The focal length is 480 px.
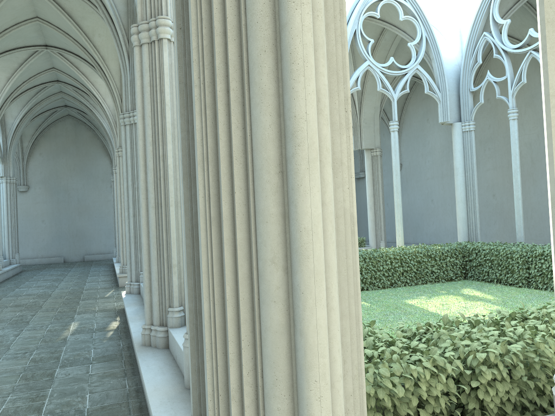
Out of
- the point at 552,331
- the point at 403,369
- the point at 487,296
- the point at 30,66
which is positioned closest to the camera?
the point at 403,369

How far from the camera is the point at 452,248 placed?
11281 millimetres

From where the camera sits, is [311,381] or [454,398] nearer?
[311,381]

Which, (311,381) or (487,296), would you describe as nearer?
(311,381)

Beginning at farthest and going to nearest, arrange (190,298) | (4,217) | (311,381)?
1. (4,217)
2. (190,298)
3. (311,381)

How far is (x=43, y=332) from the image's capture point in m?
8.12

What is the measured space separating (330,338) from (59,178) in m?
26.3

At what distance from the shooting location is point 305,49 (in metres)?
1.77

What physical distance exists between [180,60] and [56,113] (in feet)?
79.6

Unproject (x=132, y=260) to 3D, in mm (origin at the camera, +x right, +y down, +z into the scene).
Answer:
(-2955, 1066, 9798)

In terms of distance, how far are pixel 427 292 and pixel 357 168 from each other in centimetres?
1687

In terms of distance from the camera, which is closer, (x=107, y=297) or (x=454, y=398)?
(x=454, y=398)

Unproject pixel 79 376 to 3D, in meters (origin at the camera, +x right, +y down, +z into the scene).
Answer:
(-2.32, 1.97, 5.62)

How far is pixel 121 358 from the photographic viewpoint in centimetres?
632

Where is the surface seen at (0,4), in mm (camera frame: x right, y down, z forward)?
(-6860, -5036, 11894)

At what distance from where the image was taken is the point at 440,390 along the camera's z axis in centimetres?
282

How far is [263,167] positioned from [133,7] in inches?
357

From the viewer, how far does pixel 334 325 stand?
73.6 inches

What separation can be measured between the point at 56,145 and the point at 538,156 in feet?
73.5

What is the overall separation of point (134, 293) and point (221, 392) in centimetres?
830

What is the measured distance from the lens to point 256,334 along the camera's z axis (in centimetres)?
184

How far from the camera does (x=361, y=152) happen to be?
26000 mm

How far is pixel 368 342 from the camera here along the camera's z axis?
9.94ft
